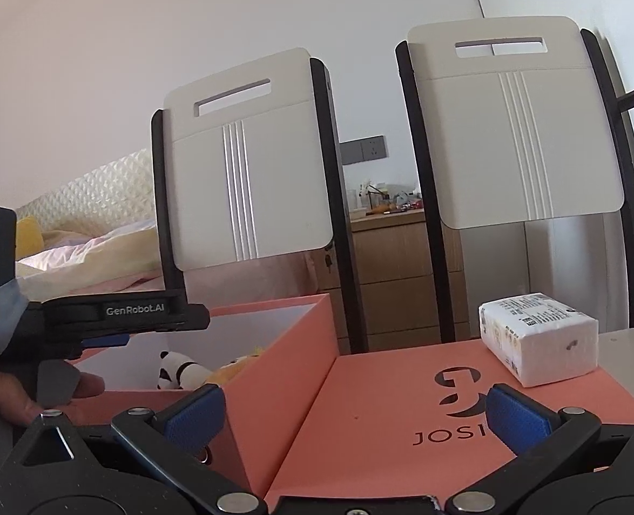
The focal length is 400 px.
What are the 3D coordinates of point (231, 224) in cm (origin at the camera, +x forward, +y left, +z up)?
(63.8, 13.8, 5.3)

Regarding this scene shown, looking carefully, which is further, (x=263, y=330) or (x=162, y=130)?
(x=162, y=130)

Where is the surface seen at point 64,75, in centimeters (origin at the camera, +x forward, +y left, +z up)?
(173.2, 141.2, 102.3)

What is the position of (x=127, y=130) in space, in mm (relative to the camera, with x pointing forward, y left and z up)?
(1644, 880, 590)

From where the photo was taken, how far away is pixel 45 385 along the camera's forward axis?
18.7cm

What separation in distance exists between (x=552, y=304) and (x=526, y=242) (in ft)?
3.540

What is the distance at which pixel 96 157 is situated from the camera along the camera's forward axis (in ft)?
5.593

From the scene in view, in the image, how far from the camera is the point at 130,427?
76mm

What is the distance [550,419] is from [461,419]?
24.3cm

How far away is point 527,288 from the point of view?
1330mm

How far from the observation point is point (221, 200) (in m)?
0.642

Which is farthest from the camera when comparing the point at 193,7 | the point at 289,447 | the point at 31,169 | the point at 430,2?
the point at 31,169

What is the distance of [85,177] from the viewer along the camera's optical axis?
65.91 inches

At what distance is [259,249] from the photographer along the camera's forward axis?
0.625 metres

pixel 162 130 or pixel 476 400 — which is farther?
pixel 162 130

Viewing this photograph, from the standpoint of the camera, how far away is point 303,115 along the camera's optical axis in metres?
0.595

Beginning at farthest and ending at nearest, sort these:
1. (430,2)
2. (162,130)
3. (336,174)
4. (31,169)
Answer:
(31,169) > (430,2) > (162,130) > (336,174)

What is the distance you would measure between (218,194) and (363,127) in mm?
900

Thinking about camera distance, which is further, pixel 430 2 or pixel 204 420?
pixel 430 2

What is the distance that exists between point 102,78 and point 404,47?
5.725ft

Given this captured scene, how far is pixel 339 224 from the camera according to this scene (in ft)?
1.906

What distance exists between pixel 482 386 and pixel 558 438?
0.316 meters

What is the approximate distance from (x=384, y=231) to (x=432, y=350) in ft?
1.912
